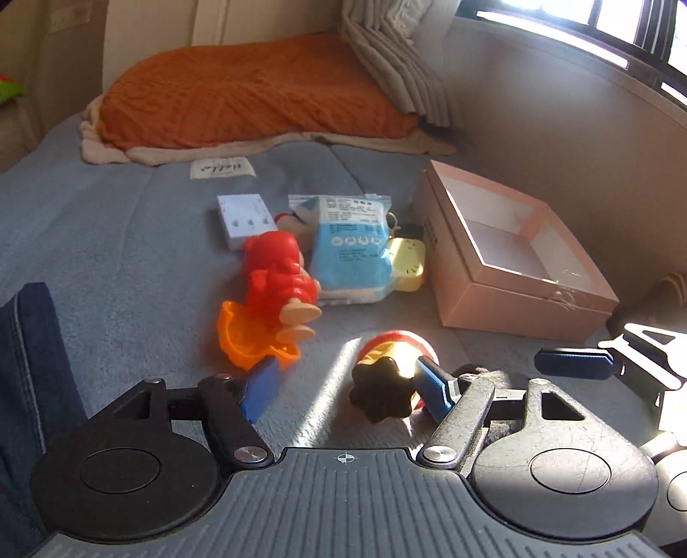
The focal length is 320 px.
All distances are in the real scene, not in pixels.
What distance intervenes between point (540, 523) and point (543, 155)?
0.629m

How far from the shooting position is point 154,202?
0.304m

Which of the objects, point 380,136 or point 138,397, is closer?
point 138,397

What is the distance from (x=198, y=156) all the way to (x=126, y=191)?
130mm

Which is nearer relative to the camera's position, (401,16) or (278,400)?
(278,400)

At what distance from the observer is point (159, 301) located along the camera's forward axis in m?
0.214

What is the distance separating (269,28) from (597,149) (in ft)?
2.478

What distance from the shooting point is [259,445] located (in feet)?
0.214

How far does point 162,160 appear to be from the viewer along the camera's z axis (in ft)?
1.242

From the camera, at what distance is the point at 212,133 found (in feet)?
1.399

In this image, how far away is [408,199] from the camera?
1.341ft

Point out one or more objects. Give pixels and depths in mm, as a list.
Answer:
- orange cup (245, 338): 187 mm
- red doll (279, 275): 200 mm
- orange blanket (258, 94): 447 mm
- dark star-shaped lid (385, 382): 147 mm
- open pink box (515, 262): 364 mm
- white card (245, 219): 287 mm

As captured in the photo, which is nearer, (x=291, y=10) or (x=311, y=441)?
(x=311, y=441)

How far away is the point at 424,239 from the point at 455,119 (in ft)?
1.445

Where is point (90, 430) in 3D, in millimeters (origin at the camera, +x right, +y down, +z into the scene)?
(-61, 35, 52)

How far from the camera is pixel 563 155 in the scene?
44.5 centimetres

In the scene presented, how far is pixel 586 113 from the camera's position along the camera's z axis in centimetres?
37.6

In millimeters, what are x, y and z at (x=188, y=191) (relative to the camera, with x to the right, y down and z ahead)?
(-184, -108, 333)
